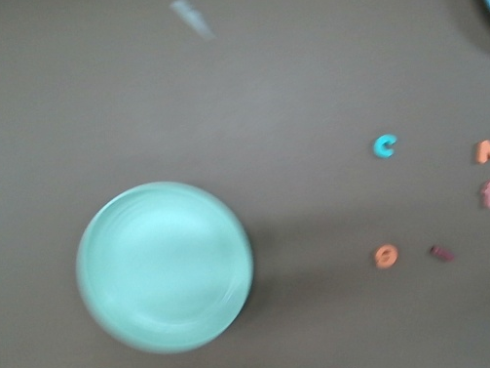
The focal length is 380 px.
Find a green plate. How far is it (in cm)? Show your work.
Pixel: (166, 262)
Opposite edges: (104, 328), (226, 206)
Span in the image = √((226 − 104)² + (328 − 206)²) = 173 px
Physical span ≈ 20.4 cm
Depth = focal length × physical span ÷ span in the image = 380 × 20.4 ÷ 173 = 44.8 cm
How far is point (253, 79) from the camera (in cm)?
42.3
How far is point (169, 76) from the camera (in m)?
0.42
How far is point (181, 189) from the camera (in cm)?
41.8
